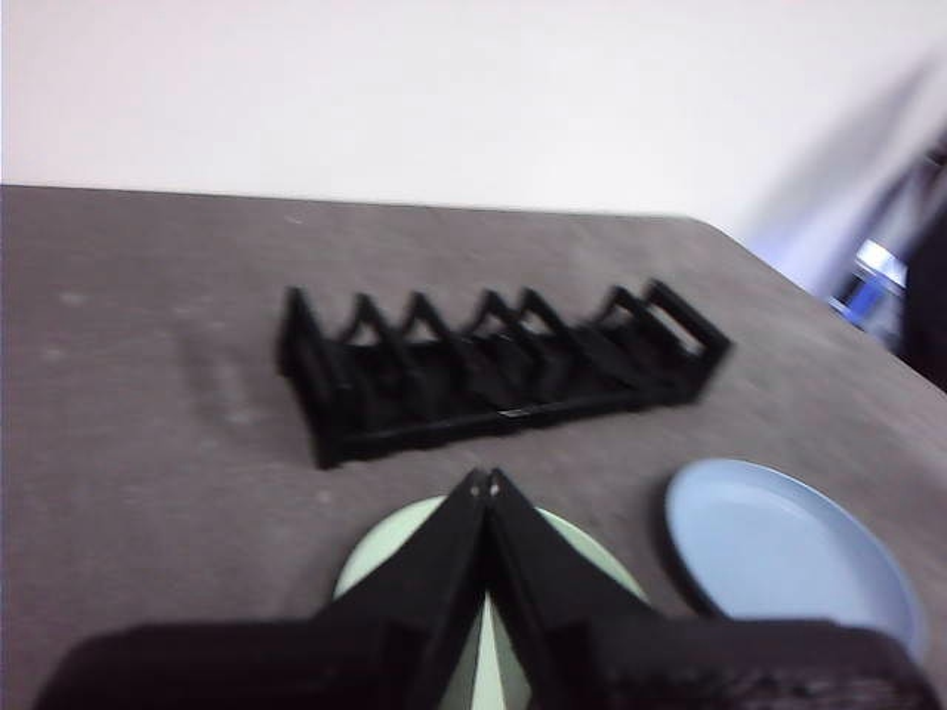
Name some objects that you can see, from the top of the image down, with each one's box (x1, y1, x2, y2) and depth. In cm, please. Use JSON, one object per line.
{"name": "black dish rack", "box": [277, 281, 731, 467], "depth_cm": 52.4}
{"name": "light blue plate", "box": [666, 459, 926, 660], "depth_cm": 54.5}

